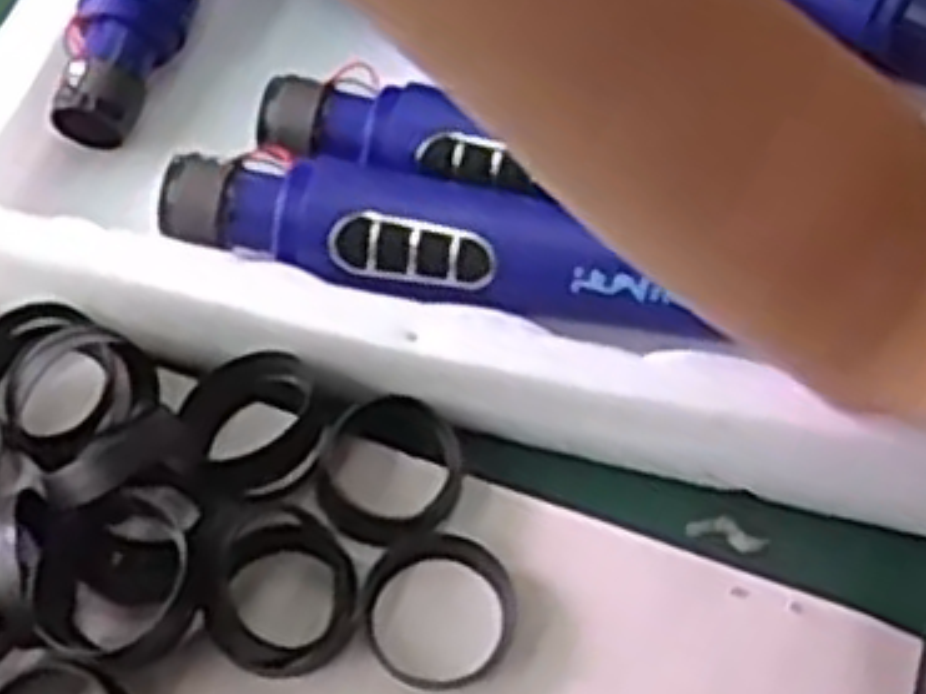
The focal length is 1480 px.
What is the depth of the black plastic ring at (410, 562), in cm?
42.3
